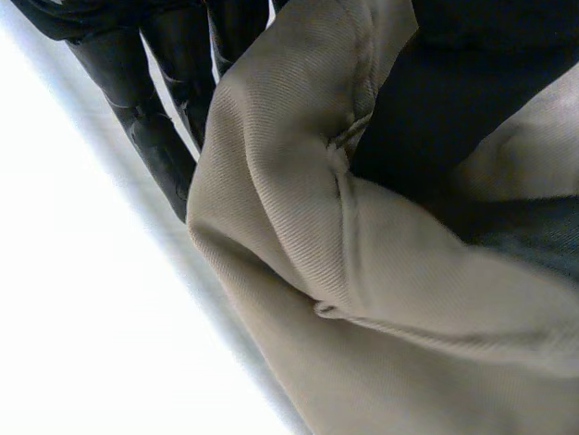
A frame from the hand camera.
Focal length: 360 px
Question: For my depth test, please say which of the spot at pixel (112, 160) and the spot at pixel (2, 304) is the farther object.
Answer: spot at pixel (112, 160)

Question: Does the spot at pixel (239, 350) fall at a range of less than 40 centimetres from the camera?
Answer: No.

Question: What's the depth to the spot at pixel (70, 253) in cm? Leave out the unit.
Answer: 57.4

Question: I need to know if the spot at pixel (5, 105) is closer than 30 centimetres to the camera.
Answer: No.

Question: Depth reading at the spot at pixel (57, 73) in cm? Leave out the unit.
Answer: 63.5

